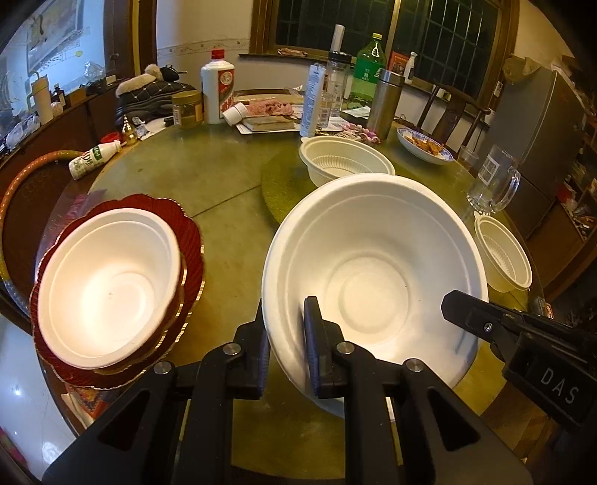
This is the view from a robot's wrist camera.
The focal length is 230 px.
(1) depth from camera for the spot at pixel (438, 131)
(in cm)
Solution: Roughly 104.0 cm
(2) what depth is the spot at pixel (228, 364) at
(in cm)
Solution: Roughly 7.0 cm
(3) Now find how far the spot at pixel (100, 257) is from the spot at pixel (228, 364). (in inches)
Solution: Roughly 7.8 in
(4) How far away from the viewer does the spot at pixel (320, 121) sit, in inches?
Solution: Roughly 18.7 in
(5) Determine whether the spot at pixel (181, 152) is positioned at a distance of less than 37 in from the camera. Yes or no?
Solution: Yes
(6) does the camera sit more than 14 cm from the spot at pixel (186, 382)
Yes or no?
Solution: No
